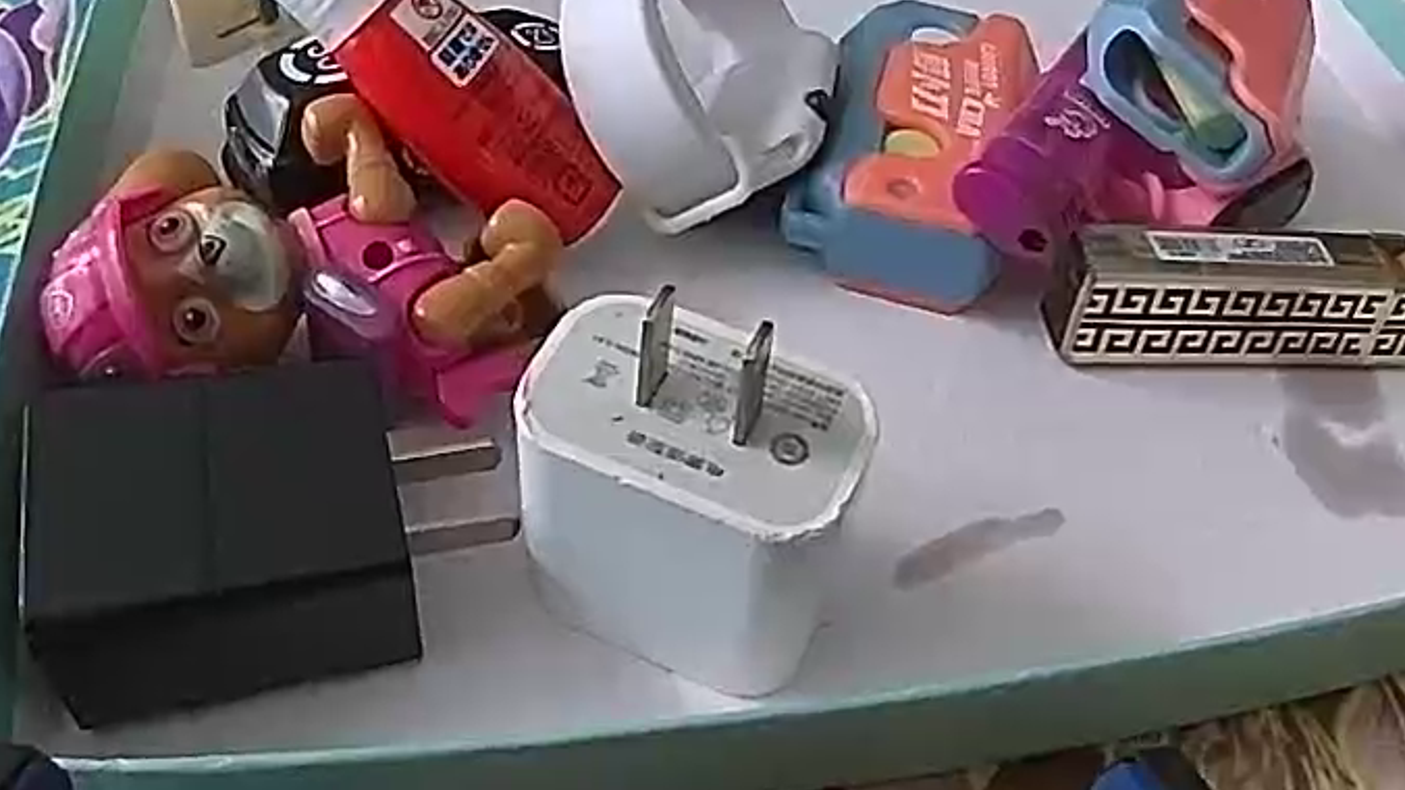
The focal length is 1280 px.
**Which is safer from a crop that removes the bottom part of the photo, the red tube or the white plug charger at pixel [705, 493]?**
The red tube.

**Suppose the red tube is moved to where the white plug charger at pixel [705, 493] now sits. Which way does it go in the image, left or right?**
Right.

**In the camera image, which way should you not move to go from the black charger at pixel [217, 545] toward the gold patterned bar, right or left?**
Left.

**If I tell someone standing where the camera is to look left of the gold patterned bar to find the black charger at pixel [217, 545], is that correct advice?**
Yes.

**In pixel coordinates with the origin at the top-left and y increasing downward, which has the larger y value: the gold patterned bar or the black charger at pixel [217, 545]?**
The black charger.

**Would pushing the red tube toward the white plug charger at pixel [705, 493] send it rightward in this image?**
Yes.

